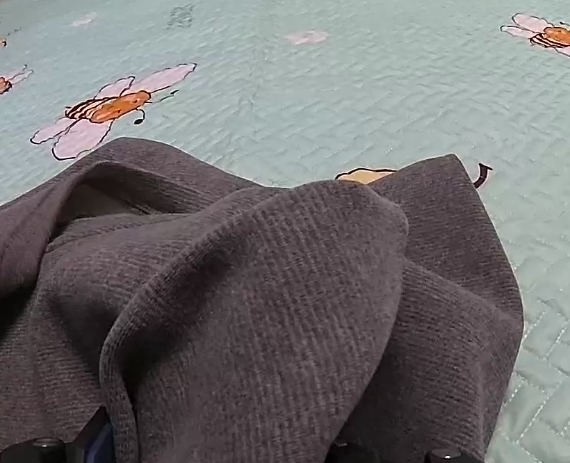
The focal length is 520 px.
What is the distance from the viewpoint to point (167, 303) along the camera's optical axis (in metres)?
0.119

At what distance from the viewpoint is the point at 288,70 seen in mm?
528

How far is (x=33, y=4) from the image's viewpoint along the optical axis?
1.153 metres

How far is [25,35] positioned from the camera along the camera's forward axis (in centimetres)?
90.5

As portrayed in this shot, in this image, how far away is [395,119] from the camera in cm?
42.6

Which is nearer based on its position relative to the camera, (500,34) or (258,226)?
(258,226)

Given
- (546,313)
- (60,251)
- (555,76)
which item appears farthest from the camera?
(555,76)

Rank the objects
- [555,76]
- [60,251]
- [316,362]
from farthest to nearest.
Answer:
[555,76] > [60,251] > [316,362]

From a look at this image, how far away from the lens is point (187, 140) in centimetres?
44.9

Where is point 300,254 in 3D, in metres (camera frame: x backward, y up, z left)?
(-0.113, -0.005, -0.003)

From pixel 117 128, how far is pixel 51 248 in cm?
32.8

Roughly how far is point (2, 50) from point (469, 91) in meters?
0.847

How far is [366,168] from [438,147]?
0.063 m

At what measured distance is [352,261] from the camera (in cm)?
11.3

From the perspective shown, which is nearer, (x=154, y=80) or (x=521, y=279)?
(x=521, y=279)

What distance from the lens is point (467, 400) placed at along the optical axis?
148 millimetres

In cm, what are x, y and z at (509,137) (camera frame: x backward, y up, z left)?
(-38.6, 7.8, -18.1)

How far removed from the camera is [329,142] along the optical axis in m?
0.411

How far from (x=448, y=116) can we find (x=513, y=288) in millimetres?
250

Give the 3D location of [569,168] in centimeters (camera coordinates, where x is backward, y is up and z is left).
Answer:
(-35.0, 5.3, -21.7)

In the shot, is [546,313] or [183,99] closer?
[546,313]

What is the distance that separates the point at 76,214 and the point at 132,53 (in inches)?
20.26

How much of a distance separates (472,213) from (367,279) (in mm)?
140
